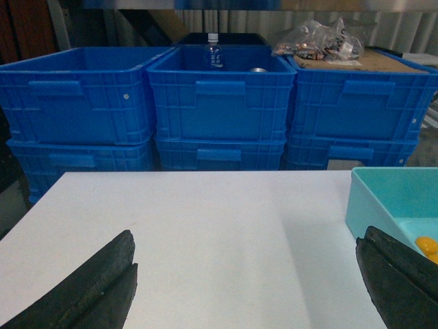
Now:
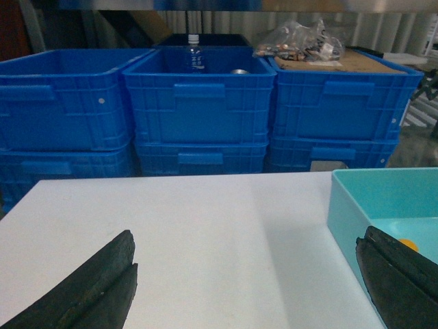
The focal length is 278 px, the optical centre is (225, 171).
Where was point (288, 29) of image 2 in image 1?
[307, 29]
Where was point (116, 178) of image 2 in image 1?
[137, 172]
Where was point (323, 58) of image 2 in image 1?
[342, 57]
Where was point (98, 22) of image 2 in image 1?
[119, 21]
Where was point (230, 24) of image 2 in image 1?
[246, 23]
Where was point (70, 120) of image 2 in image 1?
[96, 115]
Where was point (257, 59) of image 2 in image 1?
[276, 58]
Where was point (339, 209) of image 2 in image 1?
[358, 206]
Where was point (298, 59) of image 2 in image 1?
[317, 58]
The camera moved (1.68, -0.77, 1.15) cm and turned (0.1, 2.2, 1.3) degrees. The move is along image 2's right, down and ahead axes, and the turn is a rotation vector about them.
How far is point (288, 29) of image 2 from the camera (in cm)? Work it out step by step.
Same point in image 1: (307, 29)
Lens distortion: small
Corrected for the turn = (307, 29) rotated by (-0.1, -2.2, -1.3) degrees = (292, 29)
Disparity in x = 292 - 288 = 4 px, too small to triangulate
Depth ≈ 74.9 cm
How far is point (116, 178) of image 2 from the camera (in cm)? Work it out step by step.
Same point in image 1: (137, 172)
Lens distortion: small
Corrected for the turn = (137, 172) rotated by (-0.1, -2.2, -1.3) degrees = (125, 175)
Disparity in x = 125 - 116 = 9 px, too small to triangulate
Depth ≈ 59.3 cm
